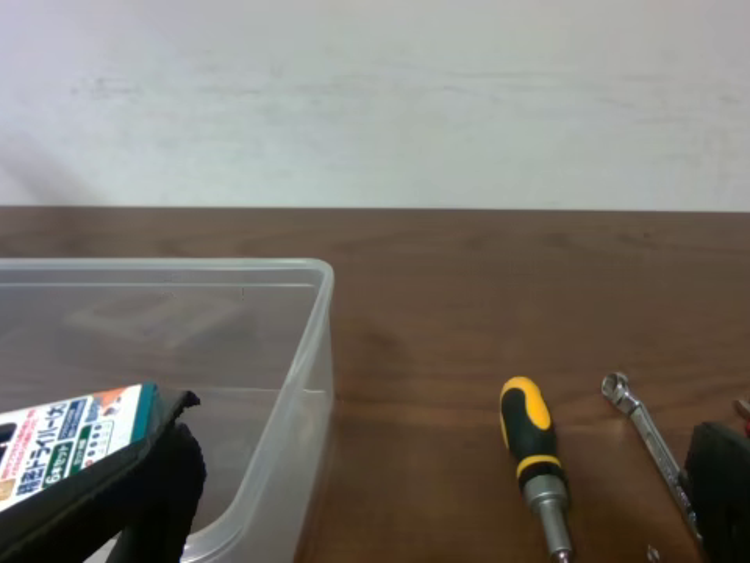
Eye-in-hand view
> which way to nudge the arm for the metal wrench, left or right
right
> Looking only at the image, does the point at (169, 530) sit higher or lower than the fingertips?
lower
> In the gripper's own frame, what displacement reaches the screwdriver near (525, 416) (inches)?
1.9 inches right; 4.7 inches down; 6.2 inches forward
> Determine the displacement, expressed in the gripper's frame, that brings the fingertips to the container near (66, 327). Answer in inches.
9.2 inches left; 3.4 inches down; 7.8 inches forward
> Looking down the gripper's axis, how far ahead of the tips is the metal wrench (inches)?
approximately 8.1 inches
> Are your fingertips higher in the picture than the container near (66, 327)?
no
